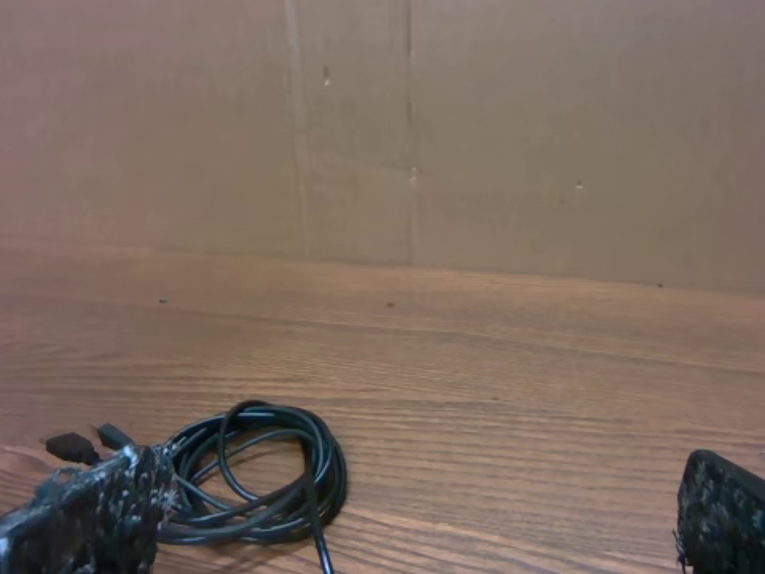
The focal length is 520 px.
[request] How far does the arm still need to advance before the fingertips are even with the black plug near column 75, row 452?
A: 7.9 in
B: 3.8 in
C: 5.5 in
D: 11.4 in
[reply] A: 7.9 in
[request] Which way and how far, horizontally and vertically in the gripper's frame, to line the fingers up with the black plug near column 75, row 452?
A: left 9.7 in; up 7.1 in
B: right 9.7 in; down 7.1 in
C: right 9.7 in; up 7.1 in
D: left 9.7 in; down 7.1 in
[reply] D: left 9.7 in; down 7.1 in
